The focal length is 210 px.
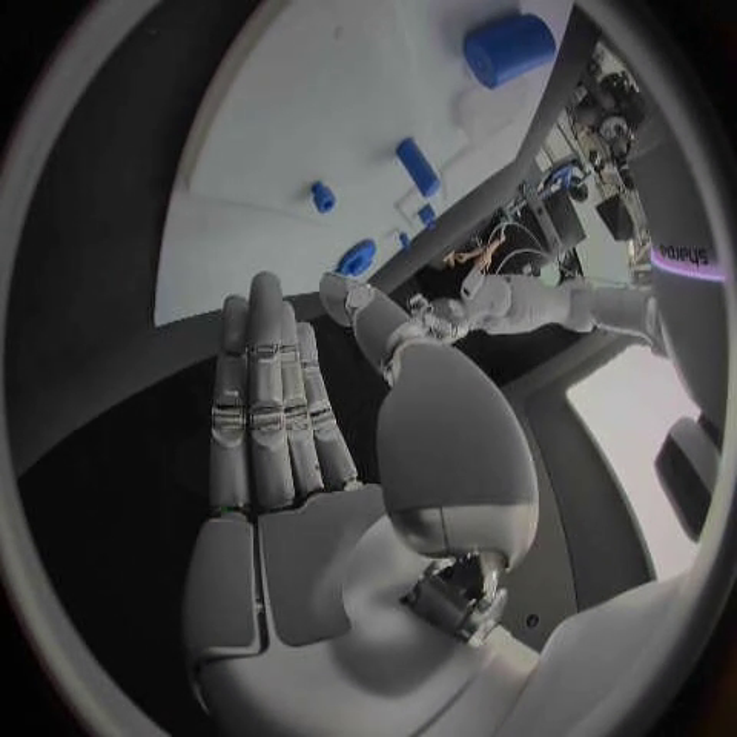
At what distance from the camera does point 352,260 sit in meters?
0.268

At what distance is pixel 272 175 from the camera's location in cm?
9.3

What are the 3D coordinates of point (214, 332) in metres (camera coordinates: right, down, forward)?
(-0.187, -0.035, 0.216)

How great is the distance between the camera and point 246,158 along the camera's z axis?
0.073m

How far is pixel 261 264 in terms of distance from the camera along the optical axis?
0.161 m

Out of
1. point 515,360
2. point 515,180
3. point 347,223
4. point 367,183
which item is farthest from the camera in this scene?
point 515,360

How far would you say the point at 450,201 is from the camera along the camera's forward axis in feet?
0.976

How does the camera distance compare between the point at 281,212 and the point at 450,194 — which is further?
the point at 450,194

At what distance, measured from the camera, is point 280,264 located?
0.596ft

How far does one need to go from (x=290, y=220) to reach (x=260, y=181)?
0.048 m

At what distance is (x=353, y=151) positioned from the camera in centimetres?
11.0

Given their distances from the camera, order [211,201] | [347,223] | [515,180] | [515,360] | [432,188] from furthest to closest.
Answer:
1. [515,360]
2. [515,180]
3. [347,223]
4. [432,188]
5. [211,201]

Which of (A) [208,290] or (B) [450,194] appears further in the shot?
(B) [450,194]

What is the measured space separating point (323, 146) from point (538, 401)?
269.7 cm

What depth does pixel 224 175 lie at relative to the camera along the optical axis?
0.072 m

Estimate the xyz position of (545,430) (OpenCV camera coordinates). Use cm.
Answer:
(198.0, 55.5, 166.3)

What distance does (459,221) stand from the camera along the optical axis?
464 millimetres

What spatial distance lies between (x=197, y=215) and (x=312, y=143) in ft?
0.237

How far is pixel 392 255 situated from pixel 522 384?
8.351 ft

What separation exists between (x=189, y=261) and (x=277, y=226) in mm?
67

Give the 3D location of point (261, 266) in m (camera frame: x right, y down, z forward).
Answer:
(-0.092, -0.073, 0.164)

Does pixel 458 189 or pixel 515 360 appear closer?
pixel 458 189

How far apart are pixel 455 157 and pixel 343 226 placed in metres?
0.149
